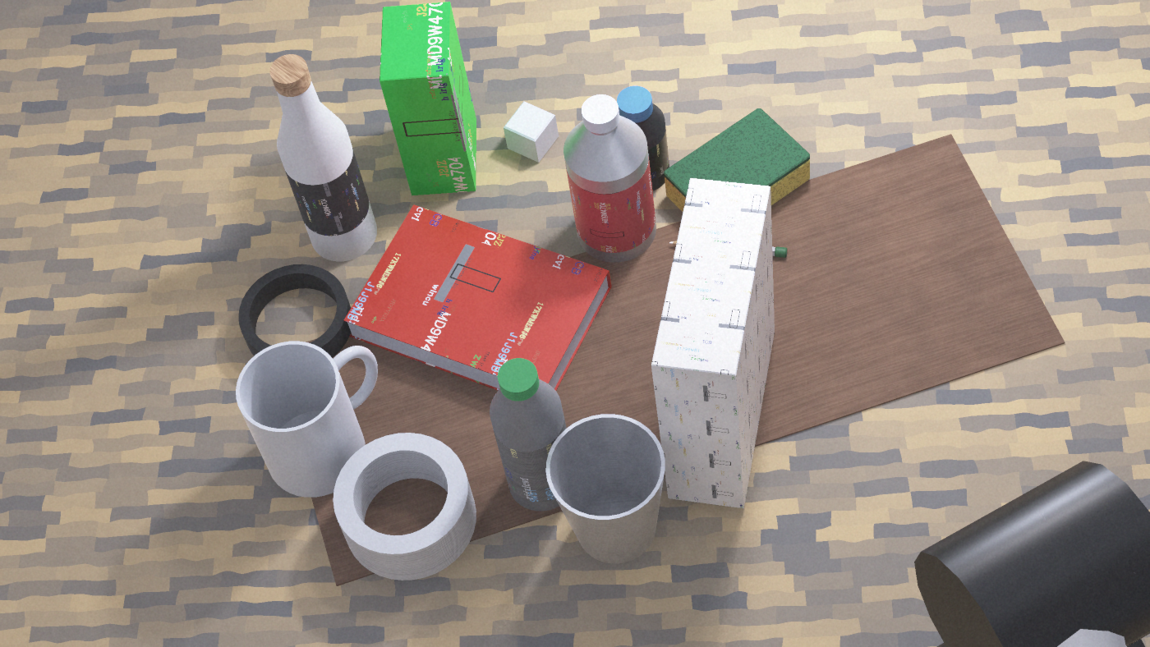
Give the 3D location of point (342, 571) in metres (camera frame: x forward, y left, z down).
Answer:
(1.641, 0.186, 0.199)

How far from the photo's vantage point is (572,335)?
1.708 meters

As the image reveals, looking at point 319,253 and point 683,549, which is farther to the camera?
point 319,253

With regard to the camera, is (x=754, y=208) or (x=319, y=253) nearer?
(x=754, y=208)

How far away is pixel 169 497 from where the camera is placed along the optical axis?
1.696 metres

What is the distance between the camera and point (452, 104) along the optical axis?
1727 mm

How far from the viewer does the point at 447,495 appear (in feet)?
5.297

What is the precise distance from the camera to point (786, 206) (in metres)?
1.789

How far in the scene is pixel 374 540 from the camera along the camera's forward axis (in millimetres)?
1599

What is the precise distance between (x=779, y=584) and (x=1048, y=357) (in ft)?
0.990

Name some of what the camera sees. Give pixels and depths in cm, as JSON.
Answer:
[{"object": "box", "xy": [429, 98], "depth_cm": 171.9}]

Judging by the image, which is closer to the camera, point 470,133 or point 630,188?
point 630,188

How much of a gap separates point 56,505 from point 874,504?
0.674 metres

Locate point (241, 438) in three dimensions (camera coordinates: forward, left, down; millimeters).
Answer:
(1720, 280, 96)

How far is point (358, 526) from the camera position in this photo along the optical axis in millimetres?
1607

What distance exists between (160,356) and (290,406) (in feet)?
0.477

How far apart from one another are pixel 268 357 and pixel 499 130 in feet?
1.164

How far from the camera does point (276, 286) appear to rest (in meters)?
1.781
